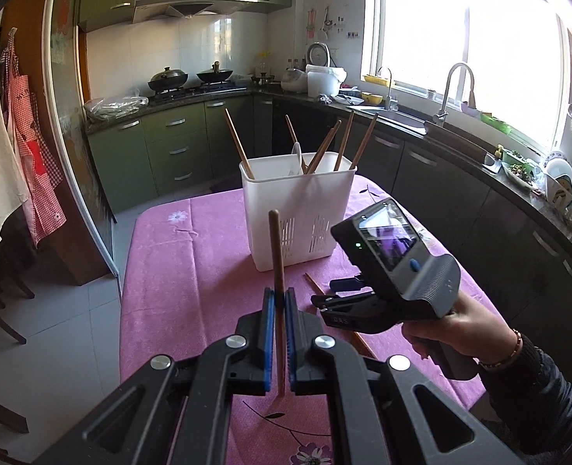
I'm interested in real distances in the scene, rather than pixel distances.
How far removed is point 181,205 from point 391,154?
869mm

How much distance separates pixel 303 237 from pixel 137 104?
1.700m

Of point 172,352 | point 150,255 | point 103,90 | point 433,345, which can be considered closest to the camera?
point 433,345

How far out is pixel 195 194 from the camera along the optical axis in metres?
1.853

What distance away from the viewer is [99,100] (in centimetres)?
108.1

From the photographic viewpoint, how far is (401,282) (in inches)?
7.09

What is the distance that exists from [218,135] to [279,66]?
0.949 meters

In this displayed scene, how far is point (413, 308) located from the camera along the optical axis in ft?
0.550

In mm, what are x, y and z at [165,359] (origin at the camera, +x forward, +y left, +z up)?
(60, 37, -39)

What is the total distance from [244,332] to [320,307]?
23.7cm

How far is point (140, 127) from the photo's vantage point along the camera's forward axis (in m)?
1.300

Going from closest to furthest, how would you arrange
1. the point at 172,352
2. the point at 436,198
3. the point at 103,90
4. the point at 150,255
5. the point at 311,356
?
1. the point at 311,356
2. the point at 172,352
3. the point at 150,255
4. the point at 436,198
5. the point at 103,90

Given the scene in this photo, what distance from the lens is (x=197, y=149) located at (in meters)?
1.673

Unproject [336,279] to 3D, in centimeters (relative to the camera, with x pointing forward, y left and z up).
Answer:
(32.9, -7.2, -6.6)

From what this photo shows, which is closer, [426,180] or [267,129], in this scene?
[426,180]

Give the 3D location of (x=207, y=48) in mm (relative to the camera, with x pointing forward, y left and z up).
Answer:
(1617, 695, 1689)

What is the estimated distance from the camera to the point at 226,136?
5.740ft

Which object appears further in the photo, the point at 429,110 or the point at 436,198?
the point at 429,110

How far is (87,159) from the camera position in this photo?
111.0cm

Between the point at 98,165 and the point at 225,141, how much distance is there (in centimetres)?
101.6

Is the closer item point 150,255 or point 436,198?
point 150,255

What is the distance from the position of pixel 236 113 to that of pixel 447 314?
6.182ft

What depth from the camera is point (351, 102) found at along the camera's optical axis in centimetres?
117.7
